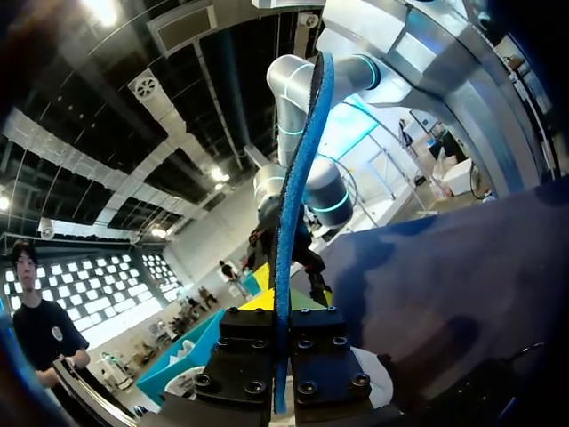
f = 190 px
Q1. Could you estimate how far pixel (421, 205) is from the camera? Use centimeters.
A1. The camera is 189.6 cm from pixel (421, 205).

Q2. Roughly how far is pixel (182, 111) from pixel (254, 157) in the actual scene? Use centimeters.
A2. I'd say 342.2 cm.

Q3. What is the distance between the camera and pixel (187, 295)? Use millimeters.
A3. That's 6682 mm.

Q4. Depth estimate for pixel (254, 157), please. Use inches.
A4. 280.8 in, roughly.

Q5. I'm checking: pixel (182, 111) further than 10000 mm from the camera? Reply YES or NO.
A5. NO.

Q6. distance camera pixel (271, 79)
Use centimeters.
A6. Estimated at 37.9 cm.

